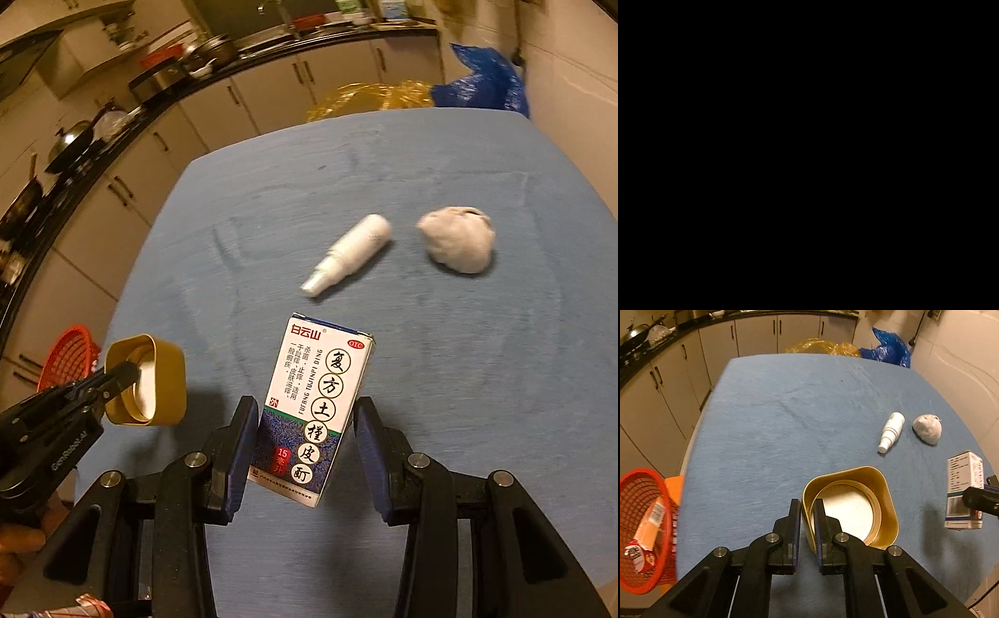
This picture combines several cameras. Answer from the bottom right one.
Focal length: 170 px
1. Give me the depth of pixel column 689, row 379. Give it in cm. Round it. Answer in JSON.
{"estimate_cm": 99}
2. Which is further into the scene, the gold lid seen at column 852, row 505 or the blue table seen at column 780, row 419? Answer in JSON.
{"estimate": "blue table"}
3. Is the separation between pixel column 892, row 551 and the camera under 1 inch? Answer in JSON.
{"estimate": false}
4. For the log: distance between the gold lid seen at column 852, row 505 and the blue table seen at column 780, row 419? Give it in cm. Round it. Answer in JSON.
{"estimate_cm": 20}
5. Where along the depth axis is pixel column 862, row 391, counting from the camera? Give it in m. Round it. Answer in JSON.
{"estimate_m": 0.35}
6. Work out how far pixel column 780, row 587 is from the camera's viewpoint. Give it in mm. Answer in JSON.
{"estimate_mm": 140}
